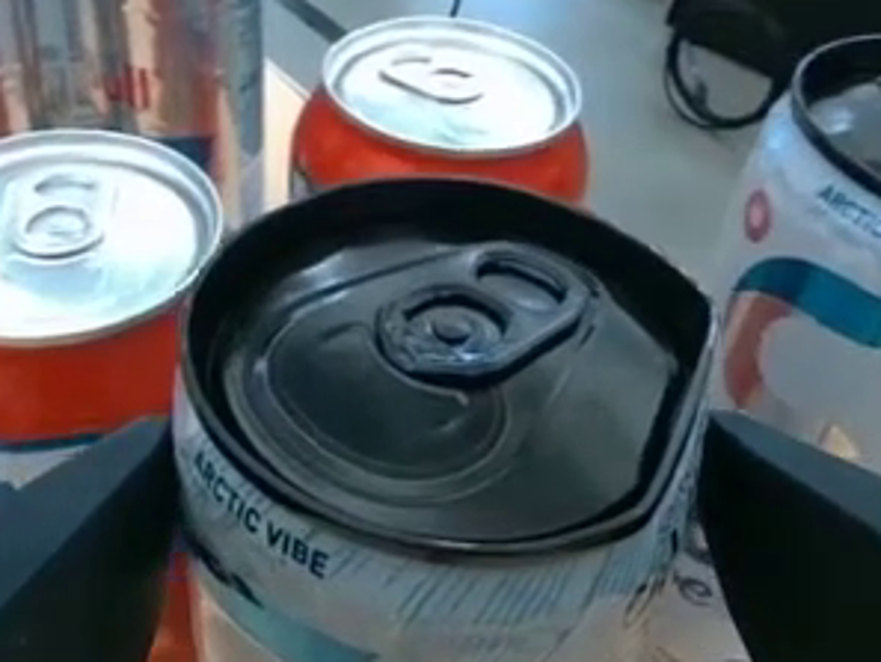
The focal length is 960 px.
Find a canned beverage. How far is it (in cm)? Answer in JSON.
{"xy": [446, 342], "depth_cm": 9.1}
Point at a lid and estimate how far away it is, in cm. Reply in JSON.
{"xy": [51, 236], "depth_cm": 15.6}
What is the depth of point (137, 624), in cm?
9.1
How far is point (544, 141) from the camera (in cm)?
19.6
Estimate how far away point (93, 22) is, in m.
0.27
